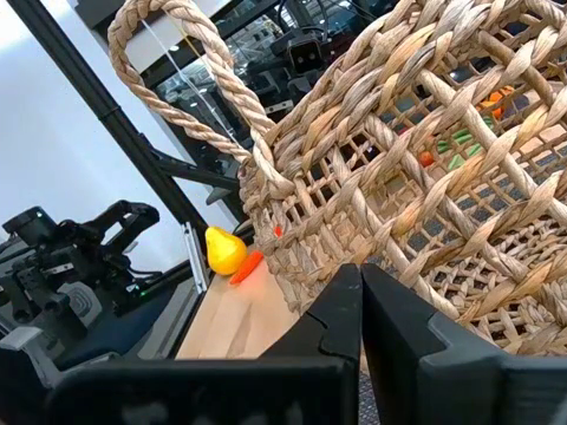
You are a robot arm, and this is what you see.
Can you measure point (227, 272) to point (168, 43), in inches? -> 140.1
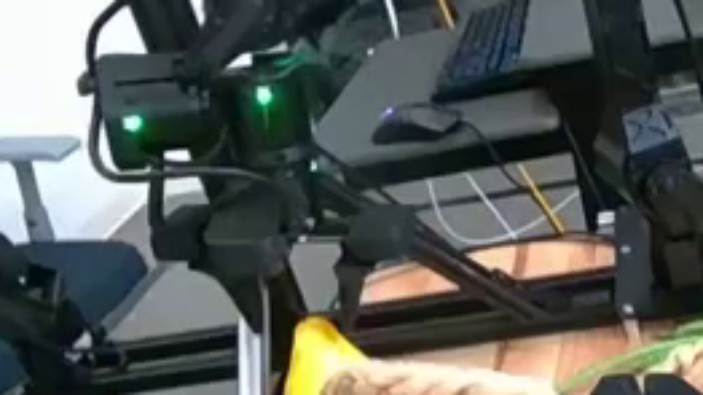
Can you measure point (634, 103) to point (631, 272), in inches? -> 6.4
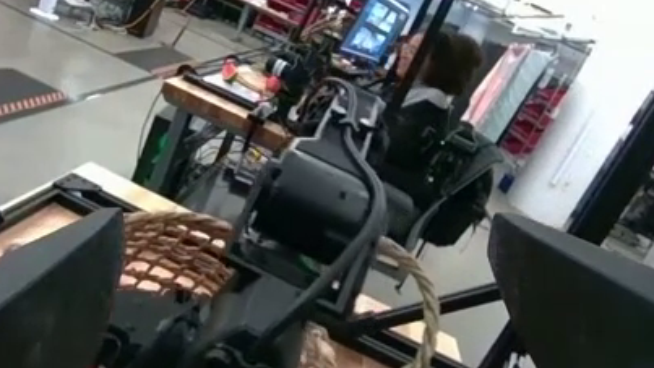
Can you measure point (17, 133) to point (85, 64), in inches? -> 69.9
